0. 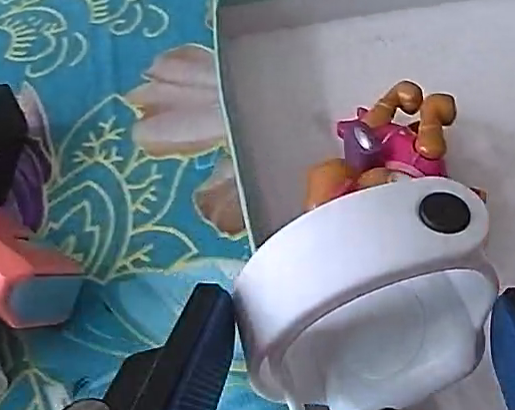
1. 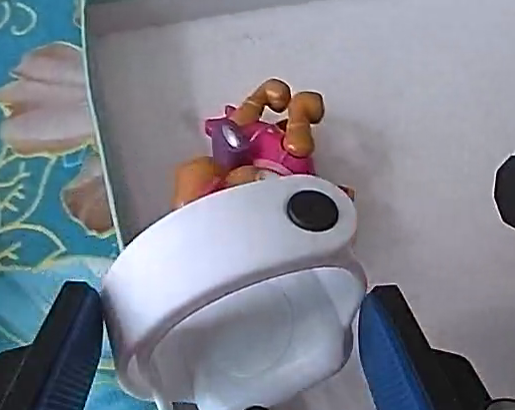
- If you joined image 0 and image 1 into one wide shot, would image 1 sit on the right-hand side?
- Yes
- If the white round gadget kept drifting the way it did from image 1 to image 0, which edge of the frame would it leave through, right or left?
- Right
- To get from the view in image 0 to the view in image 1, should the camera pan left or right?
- Right
